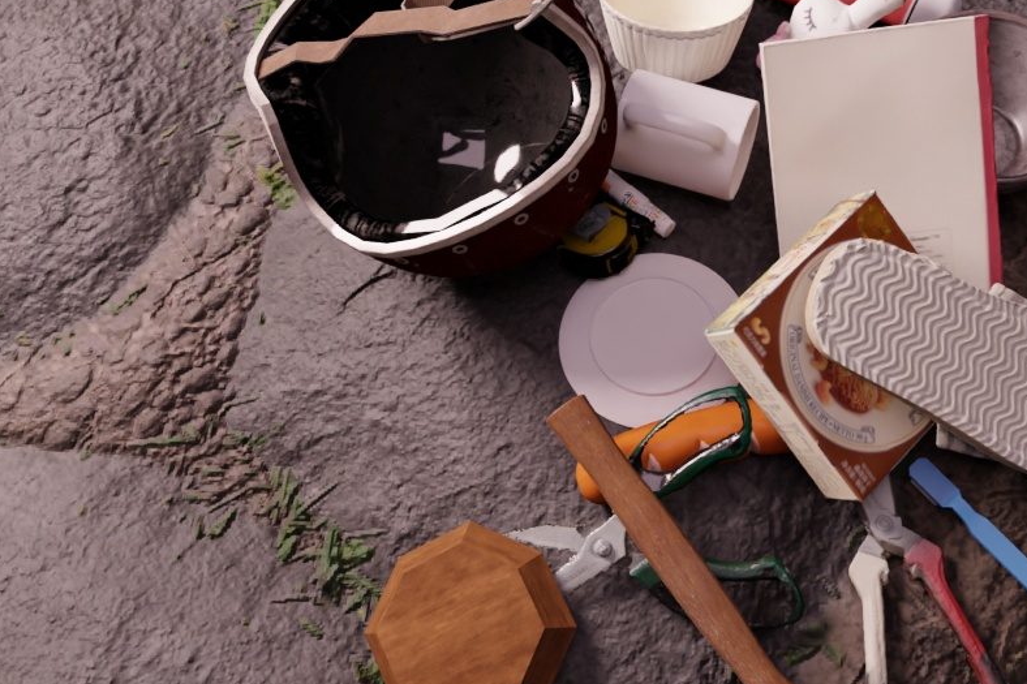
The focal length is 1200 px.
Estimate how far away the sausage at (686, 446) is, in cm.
79.0
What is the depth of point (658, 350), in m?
0.832
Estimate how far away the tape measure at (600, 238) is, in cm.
85.3
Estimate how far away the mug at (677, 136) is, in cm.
84.6
